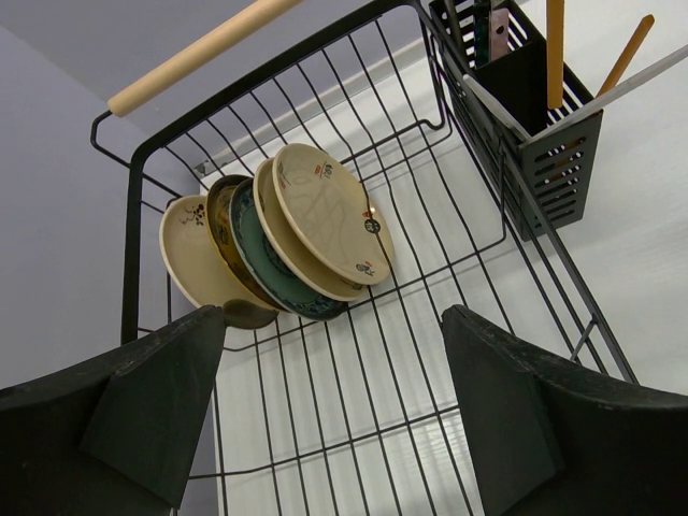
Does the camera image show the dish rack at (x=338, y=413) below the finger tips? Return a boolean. true
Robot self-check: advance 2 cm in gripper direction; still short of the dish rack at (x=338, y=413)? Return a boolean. true
